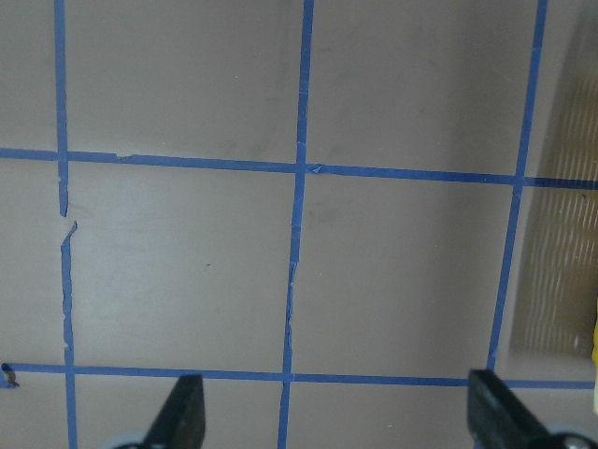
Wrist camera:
Could you estimate how far the spot at x=58, y=189 is from the camera? Roughly is fine. It's 45 cm away.
So how far away from us is the spot at x=178, y=270 in this picture? Roughly is fine. It's roughly 48 cm from the lens.
How much is the distance from the spot at x=178, y=270 to the spot at x=383, y=265? Roughly is fine. They're about 23 cm apart.
How much distance separates the camera from the spot at x=456, y=108? Roughly is fine. Around 46 cm.
Would you say the spot at x=195, y=123 sits under 110 cm away from the camera? (yes/no) Yes.
Find the distance between the spot at x=308, y=386 and the camera. Roughly is fine. Estimated at 51 cm.
distance from camera to the spot at x=144, y=282? Roughly is fine. 48 cm, roughly.
i need the depth for the spot at x=383, y=265
Roughly is fine. Roughly 48 cm.
